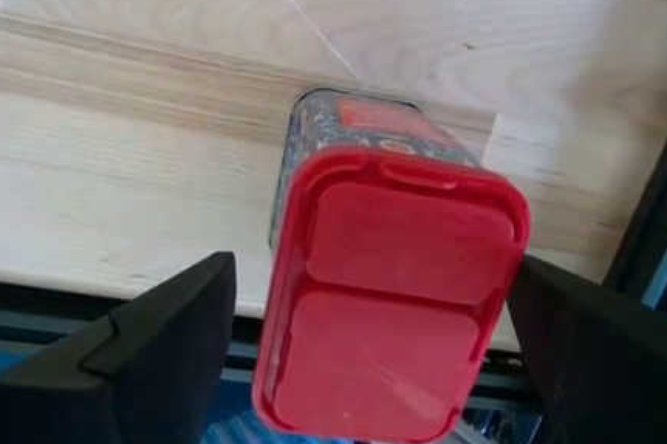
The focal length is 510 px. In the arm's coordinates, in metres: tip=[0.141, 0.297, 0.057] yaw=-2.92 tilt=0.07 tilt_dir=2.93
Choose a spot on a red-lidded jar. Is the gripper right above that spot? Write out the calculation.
Red-lidded jar: pixel (386, 279)
Spot straight below the gripper: (377, 276)
Offset right in the picture ~ -0.001 m
Offset up in the picture ~ 0.005 m
Picture right, in the arm's axes = (cos(yaw), sin(yaw)) = (cos(-2.92), sin(-2.92)) = (-0.976, -0.220)
Picture up, in the arm's axes = (-sin(yaw), cos(yaw)) = (0.220, -0.976)
Move = offset right * picture right + offset up * picture up = -0.001 * (-0.976, -0.220) + 0.005 * (0.220, -0.976) = (0.002, -0.005) m
New position = tip + move = (0.141, 0.297) + (0.002, -0.005) = (0.143, 0.292) m
Length of the move = sqrt(0.002**2 + (-0.005)**2) = 0.005 m
Lined up (within 0.02 m)? 0.005 < 0.02, so yes
